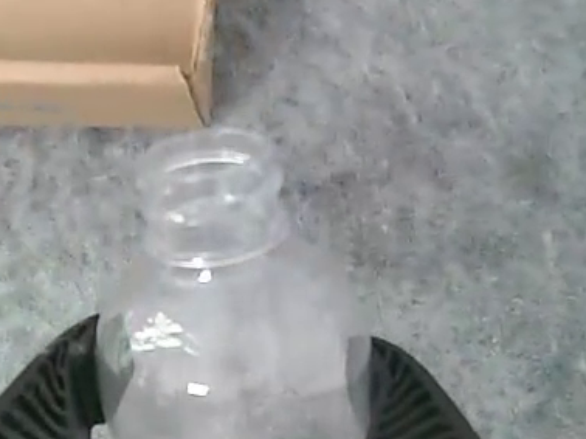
From the camera's point of view, is the surface at (554,16) or the surface at (410,363) farther away?
surface at (554,16)
From the camera's point of view, is the surface at (27,408) or the surface at (549,176) farther away?
surface at (549,176)
What's the length of the vector from the surface at (27,408) to the surface at (410,363)? Answer in cm. Just the number.
6.2
Could you estimate how far the surface at (68,138) is from the camera? Answer in cm. Just the number.
20.2
Along the viewing direction, how far away is the surface at (442,253)? Answer in cm. Just the number.
20.1
